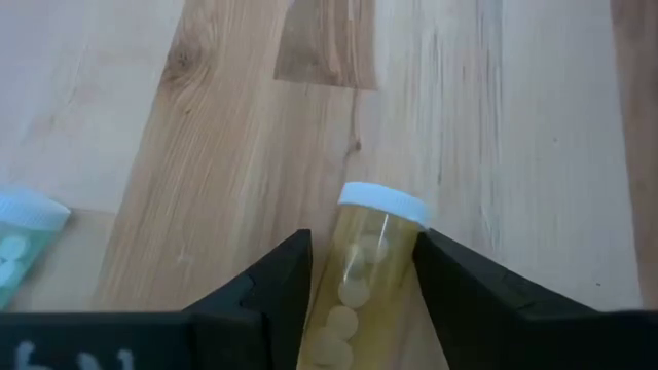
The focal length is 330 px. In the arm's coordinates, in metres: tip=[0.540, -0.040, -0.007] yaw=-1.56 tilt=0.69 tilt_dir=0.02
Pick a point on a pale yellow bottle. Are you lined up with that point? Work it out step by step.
Pale yellow bottle: at (351, 333)
Where the gripper would land if it went straight down: (365, 242)
Offset right in the picture ≈ -0.006 m
Offset up in the picture ≈ -0.027 m
Picture right, in the arm's axes = (cos(yaw), sin(yaw)) = (cos(-1.56), sin(-1.56)) = (0.011, -1.000)
Picture up, in the arm's axes = (-sin(yaw), cos(yaw)) = (1.000, 0.011)
Move = offset right * picture right + offset up * picture up = -0.006 * (0.011, -1.000) + (-0.027) * (1.000, 0.011) = (-0.027, 0.006) m
Target = tip + move = (0.540, -0.040) + (-0.027, 0.006) = (0.513, -0.034) m
Distance to move = sqrt((-0.027)^2 + 0.006^2) = 0.028 m
Lined up (within 0.02 m)? 0.028 >= 0.02, so no
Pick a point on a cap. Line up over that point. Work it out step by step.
Cap: at (364, 194)
Where the gripper would land if it went straight down: (365, 242)
Offset right in the picture ≈ -0.002 m
Offset up in the picture ≈ 0.011 m
Picture right, in the arm's axes = (cos(yaw), sin(yaw)) = (cos(-1.56), sin(-1.56)) = (0.011, -1.000)
Picture up, in the arm's axes = (-sin(yaw), cos(yaw)) = (1.000, 0.011)
Move = offset right * picture right + offset up * picture up = -0.002 * (0.011, -1.000) + 0.011 * (1.000, 0.011) = (0.011, 0.002) m
Target = tip + move = (0.540, -0.040) + (0.011, 0.002) = (0.551, -0.038) m
Distance to move = sqrt(0.011^2 + 0.002^2) = 0.011 m
Already lined up (within 0.02 m)? 0.011 < 0.02, so yes
